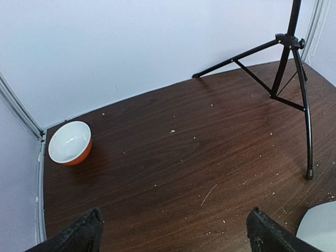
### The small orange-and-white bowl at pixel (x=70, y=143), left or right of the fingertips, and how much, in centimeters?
Roughly 26.2 centimeters left for the small orange-and-white bowl at pixel (x=70, y=143).

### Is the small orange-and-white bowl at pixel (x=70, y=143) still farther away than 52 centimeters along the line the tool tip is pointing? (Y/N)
N.

